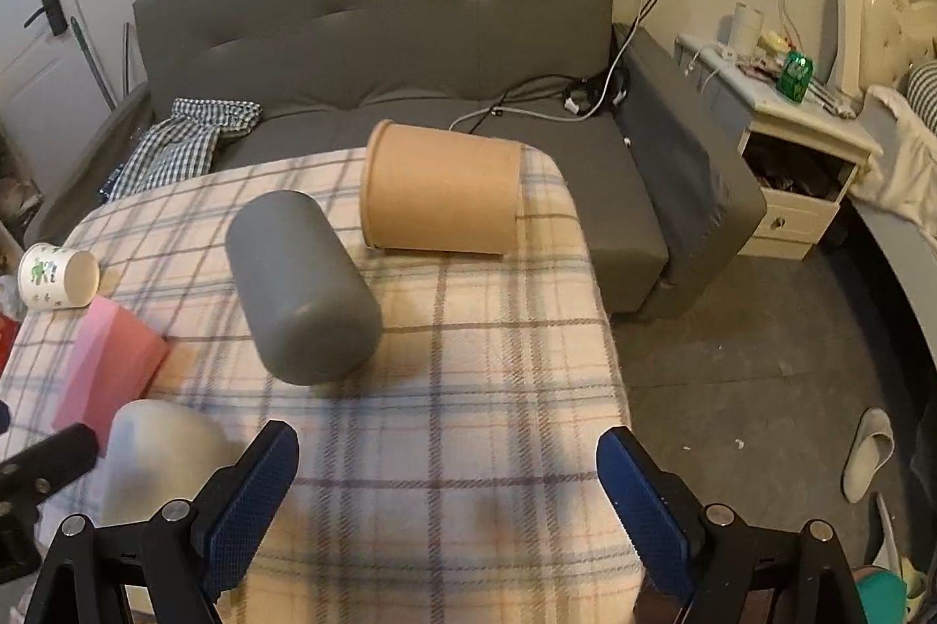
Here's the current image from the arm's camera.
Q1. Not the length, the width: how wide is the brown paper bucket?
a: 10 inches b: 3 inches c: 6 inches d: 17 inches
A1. b

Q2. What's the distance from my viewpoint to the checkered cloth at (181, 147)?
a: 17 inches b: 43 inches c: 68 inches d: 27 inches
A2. d

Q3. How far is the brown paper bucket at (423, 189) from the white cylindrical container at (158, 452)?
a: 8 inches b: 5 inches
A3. a

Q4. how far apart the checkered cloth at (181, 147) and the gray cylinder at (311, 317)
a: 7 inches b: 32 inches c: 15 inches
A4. b

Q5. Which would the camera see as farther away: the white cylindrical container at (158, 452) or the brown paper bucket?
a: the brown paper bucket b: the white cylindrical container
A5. a

